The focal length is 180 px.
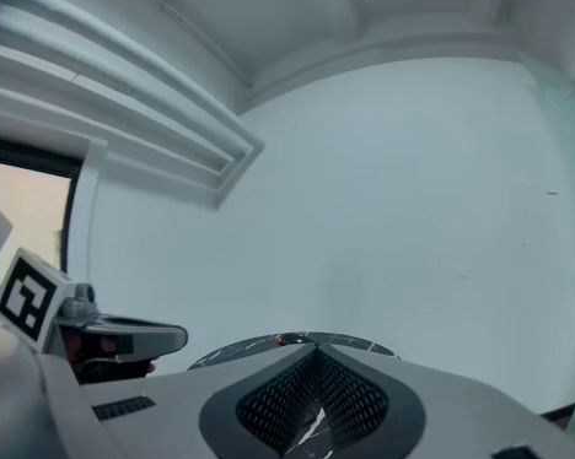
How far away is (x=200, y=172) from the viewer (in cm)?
136.5

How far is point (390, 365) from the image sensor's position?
0.198 ft

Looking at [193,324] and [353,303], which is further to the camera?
[193,324]

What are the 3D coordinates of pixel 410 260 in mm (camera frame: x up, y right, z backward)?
(-140, 579, -740)

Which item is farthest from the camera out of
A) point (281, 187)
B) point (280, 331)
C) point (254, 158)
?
point (254, 158)

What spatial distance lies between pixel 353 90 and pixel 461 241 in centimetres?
115.4

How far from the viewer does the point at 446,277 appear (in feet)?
2.082

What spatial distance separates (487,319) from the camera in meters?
0.483

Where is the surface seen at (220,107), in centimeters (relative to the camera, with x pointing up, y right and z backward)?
(69.9, -40.1, -98.0)

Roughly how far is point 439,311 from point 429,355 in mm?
228

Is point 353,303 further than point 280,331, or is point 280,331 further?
point 280,331

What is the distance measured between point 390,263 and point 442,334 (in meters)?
0.441

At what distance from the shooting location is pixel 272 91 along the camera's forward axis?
142.0 cm

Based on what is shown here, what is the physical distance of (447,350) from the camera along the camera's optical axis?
1.801ft

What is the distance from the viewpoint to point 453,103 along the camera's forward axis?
720mm

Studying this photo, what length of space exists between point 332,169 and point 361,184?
20.0cm

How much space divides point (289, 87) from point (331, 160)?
83.0 cm

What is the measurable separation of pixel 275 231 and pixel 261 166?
1.626 ft

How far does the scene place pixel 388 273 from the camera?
78.2 centimetres

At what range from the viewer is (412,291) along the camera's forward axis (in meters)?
0.706

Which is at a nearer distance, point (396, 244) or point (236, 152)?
point (396, 244)

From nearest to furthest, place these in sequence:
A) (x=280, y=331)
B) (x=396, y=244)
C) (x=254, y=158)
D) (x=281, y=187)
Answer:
(x=396, y=244) → (x=280, y=331) → (x=281, y=187) → (x=254, y=158)

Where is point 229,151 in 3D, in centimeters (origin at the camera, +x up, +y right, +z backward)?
(57.6, -44.0, -134.6)
